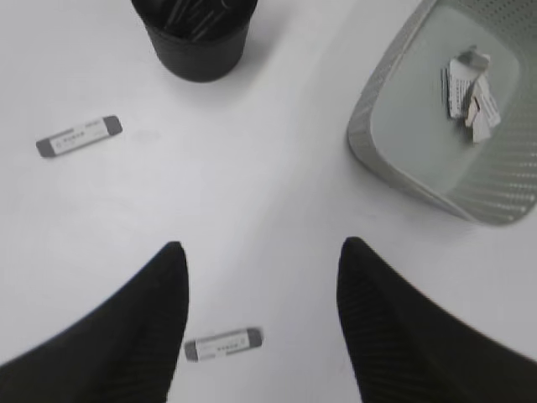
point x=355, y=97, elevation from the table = 0 cm
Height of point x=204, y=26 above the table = 4 cm
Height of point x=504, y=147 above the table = 2 cm
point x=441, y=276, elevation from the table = 0 cm
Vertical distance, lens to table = 36 cm
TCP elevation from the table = 24 cm
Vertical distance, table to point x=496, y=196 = 5 cm
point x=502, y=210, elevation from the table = 6 cm
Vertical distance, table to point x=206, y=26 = 4 cm
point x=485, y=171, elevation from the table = 2 cm
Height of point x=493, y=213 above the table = 6 cm
